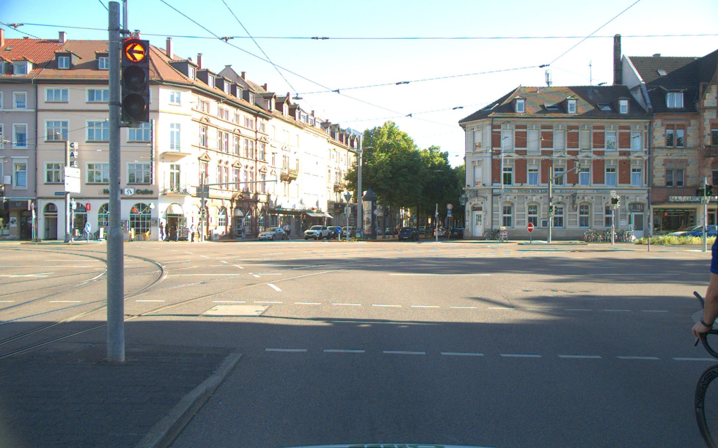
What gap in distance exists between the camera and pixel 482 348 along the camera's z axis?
739 centimetres

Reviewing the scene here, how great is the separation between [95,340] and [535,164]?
54.8 m

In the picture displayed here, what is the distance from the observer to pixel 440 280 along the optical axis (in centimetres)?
1526

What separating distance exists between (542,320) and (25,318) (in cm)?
774

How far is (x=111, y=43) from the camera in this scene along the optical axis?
6076 mm

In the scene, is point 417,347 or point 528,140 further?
point 528,140

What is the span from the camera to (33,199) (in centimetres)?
5690

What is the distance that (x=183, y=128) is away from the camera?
5838 cm

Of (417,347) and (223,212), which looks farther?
(223,212)

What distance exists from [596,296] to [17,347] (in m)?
10.5

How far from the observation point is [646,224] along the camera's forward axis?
191 feet

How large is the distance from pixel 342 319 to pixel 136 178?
174ft

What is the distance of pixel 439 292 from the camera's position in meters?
12.9

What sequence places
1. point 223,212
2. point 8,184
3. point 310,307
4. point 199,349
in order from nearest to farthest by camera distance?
point 199,349
point 310,307
point 8,184
point 223,212

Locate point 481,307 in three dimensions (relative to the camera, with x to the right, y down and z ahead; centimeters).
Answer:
(205, 146, 1059)

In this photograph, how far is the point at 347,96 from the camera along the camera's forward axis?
66.2 ft

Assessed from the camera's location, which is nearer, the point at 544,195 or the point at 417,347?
the point at 417,347

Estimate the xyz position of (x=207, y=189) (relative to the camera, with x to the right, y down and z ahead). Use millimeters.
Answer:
(-15116, -2810, 58102)

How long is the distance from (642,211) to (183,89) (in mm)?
45764

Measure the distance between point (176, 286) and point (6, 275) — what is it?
563 centimetres

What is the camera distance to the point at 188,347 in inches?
272

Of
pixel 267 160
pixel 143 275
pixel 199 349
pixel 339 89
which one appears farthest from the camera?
pixel 267 160

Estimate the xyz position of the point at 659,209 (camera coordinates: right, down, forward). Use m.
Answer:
(30.96, -1.11, 63.46)
